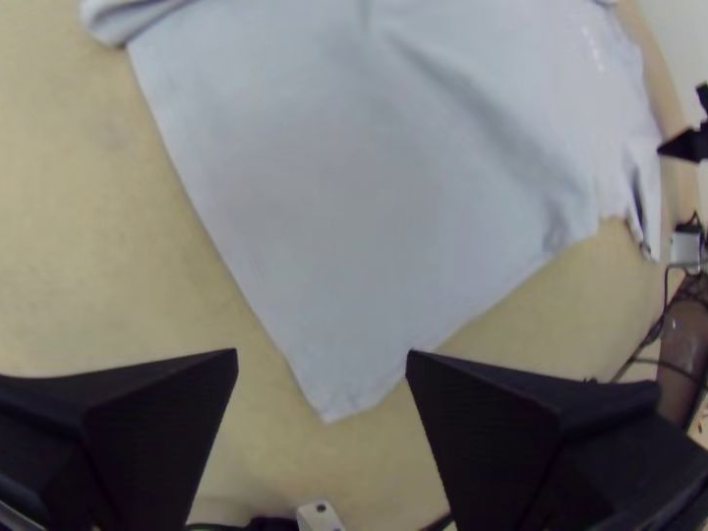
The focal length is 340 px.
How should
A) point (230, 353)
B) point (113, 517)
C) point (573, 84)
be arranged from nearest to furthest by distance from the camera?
point (113, 517) → point (230, 353) → point (573, 84)

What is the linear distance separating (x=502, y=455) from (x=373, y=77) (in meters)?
0.21

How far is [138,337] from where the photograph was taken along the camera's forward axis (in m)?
0.17

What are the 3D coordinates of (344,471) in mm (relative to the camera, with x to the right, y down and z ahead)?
(-4, 154, 222)

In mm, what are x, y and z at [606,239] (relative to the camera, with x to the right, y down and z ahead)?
(270, -29, 287)

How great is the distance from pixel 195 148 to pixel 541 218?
0.26 m

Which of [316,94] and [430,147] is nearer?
[316,94]

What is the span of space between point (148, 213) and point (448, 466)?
0.622 ft

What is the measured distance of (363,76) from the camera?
0.20 meters

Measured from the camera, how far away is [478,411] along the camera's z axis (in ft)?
0.23

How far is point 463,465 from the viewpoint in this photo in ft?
0.24

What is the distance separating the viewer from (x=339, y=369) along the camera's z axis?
0.21 m

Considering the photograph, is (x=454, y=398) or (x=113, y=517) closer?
(x=113, y=517)

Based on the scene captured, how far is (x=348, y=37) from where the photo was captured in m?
0.19

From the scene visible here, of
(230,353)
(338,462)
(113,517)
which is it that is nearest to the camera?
(113,517)

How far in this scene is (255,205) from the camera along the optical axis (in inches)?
7.29

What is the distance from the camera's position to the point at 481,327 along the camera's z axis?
9.52 inches

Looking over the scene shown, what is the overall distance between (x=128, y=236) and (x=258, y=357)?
107 millimetres

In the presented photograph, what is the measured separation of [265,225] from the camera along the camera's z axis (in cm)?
18.8

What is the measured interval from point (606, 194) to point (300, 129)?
31.5 centimetres

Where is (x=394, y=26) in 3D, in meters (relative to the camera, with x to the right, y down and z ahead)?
(0.034, -0.170, 0.197)

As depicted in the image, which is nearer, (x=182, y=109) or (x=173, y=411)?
(x=173, y=411)

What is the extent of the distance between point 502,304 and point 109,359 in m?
0.28
